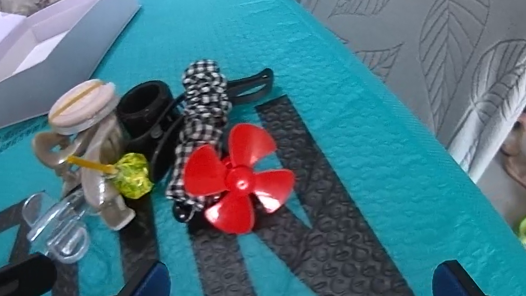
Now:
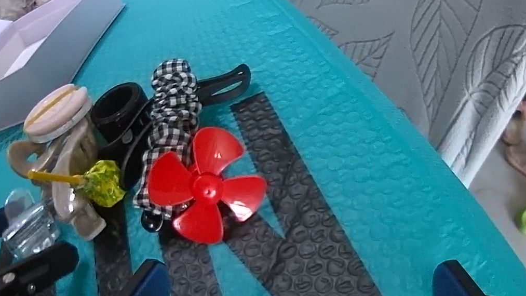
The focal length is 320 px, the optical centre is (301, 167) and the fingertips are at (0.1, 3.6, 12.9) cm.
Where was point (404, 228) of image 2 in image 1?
[422, 220]
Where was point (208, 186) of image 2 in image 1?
[242, 178]
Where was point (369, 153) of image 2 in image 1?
[388, 153]
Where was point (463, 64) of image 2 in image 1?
[469, 75]
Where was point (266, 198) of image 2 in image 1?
[293, 192]
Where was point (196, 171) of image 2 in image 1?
[230, 164]
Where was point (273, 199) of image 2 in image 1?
[299, 193]
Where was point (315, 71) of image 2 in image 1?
[336, 78]
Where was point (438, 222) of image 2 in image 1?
[453, 214]
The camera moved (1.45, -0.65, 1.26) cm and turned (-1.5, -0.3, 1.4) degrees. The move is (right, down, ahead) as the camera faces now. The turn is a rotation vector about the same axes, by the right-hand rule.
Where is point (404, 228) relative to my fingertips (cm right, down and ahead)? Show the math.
Same point in image 1: (422, 220)
Lens distortion: too large to triangulate
Estimated depth ≈ 13.1 cm
Right of the camera ≈ 4.4 cm
Down from the camera ≈ 2.6 cm
Offset = (right, down, depth) - fingertips = (4.4, 2.6, 13.1) - (0.1, 3.6, 12.9) = (4.3, -1.0, 0.2) cm
Is that point where the fingertips would close? maybe
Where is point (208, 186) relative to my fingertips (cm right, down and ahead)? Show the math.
Same point in image 1: (242, 178)
Lens distortion: small
Without the rotation = (242, 178) rotated by (1.5, 0.3, -1.4) degrees = (244, 171)
Disparity in x = 244 - 208 = 36 px
Pixels from centre = 244 - 301 = -57 px
Depth = (focal length × move right - pixels from centre × move ahead) / disparity = (320 × 1.45 - (-57) × 1.26) / 36 = (464 - (-71.82)) / 36 = 535.82 / 36 = 14.9 cm
Right of the camera = (x - centre x) × depth / focal length = (208 - 301) × 14.9 / 320 = -4.3 cm
Down from the camera = (y - centre y) × depth / focal length = (186 - 167) × 14.9 / 320 = 0.9 cm
Offset = (right, down, depth) - fingertips = (-4.3, 0.9, 14.9) - (0.1, 3.6, 12.9) = (-4.4, -2.7, 2.0) cm
Is that point where the fingertips would close? no
